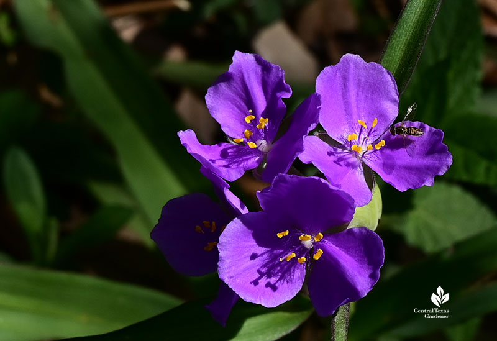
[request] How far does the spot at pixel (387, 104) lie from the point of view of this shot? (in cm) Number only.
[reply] 16.4
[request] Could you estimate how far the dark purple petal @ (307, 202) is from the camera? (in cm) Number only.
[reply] 15.2
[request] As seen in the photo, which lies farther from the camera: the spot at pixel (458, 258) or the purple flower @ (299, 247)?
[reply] spot at pixel (458, 258)
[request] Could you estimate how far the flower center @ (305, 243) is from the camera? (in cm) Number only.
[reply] 16.1
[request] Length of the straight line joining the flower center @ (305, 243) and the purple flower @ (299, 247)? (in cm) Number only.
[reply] 0.2
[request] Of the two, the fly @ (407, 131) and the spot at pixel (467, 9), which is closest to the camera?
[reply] fly @ (407, 131)
